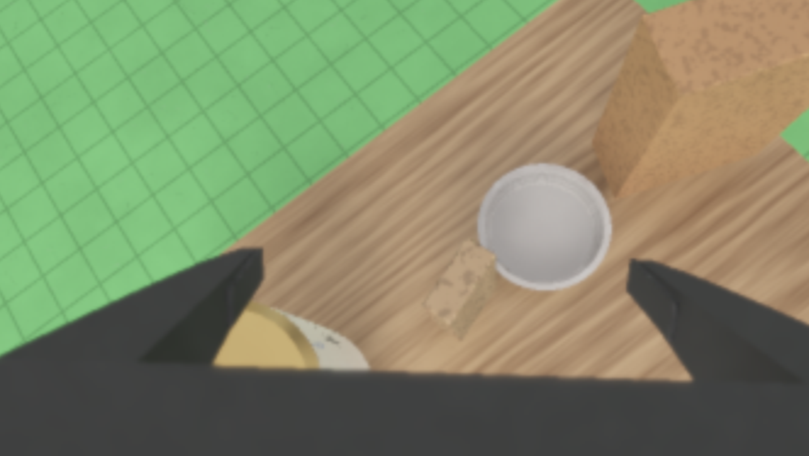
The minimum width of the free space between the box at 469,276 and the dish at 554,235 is 0.006 m.
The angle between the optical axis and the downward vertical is 17 deg.
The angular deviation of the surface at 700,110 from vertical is 0 deg.
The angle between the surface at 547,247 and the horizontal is 0 deg.
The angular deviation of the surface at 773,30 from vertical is 90 deg.
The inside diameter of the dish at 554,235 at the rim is 0.060 m.
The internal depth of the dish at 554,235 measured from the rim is 0.015 m.
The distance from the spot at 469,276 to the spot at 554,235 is 0.102 m.
